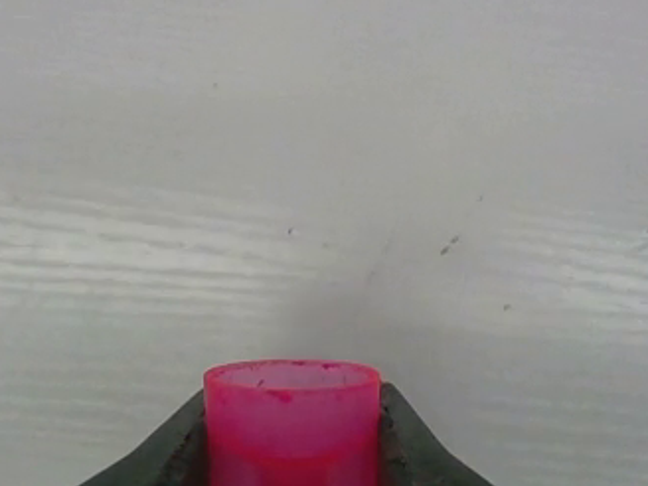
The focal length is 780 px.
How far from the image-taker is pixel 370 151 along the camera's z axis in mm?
183

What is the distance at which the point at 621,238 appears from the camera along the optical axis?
0.18 metres

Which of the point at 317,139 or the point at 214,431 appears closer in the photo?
the point at 214,431

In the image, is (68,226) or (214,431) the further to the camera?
(68,226)

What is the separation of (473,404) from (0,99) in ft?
0.44

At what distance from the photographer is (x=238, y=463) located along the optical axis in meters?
0.12

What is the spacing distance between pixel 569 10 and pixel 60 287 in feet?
0.44

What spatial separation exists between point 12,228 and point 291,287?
6.9cm

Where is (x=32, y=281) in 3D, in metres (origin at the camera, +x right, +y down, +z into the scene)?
(-0.070, 0.009, 0.188)

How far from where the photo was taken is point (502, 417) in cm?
17.9

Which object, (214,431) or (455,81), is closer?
(214,431)

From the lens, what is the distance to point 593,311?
17.8 centimetres

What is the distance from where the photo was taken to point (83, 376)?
0.613 ft

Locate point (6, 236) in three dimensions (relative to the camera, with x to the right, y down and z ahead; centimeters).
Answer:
(-7.7, -0.2, 18.9)

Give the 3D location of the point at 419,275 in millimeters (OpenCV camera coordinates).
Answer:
(22, 8, 181)

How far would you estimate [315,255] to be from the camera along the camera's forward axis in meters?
0.18

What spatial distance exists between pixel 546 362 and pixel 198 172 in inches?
3.63

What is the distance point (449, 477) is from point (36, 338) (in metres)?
0.13

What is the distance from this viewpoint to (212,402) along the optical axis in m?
0.12

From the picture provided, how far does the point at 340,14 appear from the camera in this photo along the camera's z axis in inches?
7.23

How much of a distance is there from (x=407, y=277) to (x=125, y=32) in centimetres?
8.8
